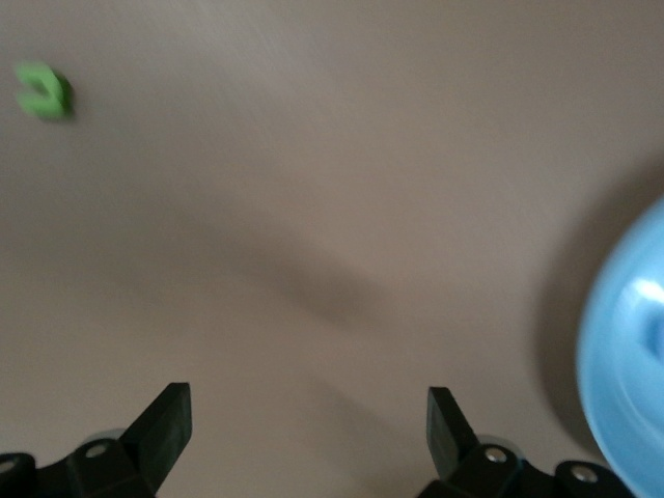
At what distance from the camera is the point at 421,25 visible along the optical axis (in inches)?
7.77

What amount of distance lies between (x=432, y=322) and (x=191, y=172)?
157mm

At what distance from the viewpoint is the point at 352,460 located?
24.2 centimetres

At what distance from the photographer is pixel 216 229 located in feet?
0.744

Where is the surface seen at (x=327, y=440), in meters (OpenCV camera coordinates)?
(-0.005, 0.113, 0.241)

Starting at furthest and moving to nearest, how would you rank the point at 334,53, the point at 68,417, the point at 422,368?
1. the point at 68,417
2. the point at 422,368
3. the point at 334,53

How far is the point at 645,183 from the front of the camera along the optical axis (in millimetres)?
199

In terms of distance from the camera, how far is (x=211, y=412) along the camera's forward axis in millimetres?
247

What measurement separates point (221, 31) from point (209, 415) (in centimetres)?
22.0

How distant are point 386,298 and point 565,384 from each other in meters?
0.110

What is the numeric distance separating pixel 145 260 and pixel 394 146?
0.156 m

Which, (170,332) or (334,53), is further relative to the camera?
(170,332)

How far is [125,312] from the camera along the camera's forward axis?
9.52 inches

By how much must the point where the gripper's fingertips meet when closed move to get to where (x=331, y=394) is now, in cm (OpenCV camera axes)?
(0.8, 2.1, 7.2)

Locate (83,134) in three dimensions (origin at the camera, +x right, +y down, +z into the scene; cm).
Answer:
(-14.2, -6.7, 22.5)

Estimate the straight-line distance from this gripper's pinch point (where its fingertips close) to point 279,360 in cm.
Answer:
7.5

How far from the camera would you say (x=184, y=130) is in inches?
8.61

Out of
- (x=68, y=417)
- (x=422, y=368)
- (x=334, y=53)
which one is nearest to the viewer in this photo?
(x=334, y=53)

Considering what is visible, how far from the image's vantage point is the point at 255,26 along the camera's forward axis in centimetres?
20.5

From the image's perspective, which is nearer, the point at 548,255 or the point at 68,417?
the point at 548,255

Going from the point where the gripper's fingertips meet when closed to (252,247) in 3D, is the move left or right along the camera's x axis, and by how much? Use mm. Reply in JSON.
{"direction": "left", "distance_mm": 36}

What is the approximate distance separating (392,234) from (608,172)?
112mm

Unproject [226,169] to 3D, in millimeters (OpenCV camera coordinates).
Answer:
(-60, -46, 220)

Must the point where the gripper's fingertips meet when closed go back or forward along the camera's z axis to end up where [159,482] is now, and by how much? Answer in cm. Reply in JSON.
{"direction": "back", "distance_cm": 4.0}

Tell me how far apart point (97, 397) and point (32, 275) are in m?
0.086

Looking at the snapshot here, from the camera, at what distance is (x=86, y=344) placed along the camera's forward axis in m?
0.249
